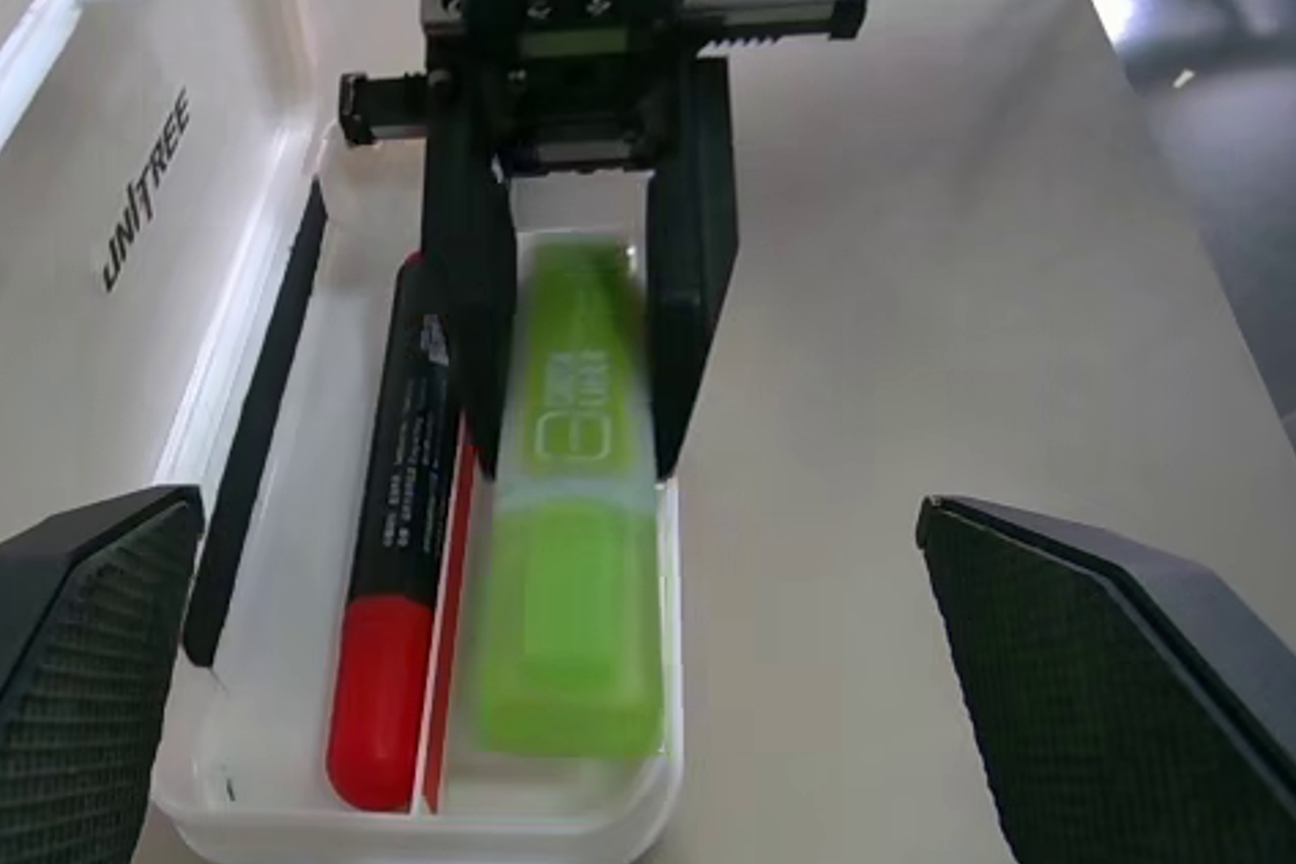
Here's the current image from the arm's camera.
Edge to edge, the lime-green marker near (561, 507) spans 2.5 centimeters.
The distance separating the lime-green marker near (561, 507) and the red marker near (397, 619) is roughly 3.7 centimeters.
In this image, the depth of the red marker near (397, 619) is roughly 18.3 centimeters.
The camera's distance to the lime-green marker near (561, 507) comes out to 16.7 centimeters.
